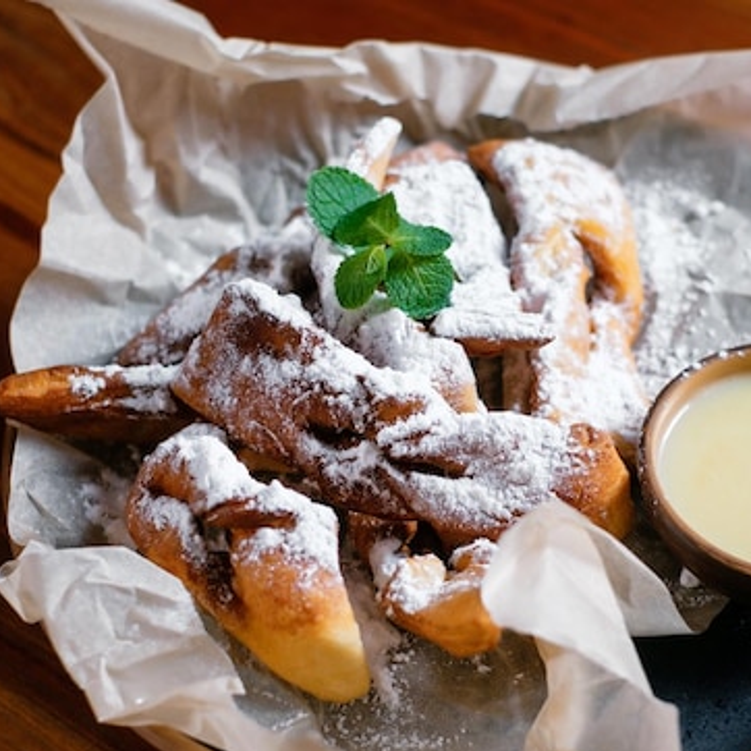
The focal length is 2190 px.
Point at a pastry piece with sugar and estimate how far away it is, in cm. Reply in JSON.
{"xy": [388, 430], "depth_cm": 53.1}
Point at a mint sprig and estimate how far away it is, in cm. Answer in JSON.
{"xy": [380, 245], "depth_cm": 55.8}
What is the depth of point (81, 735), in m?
0.52
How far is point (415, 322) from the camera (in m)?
0.56
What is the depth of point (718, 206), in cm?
64.3
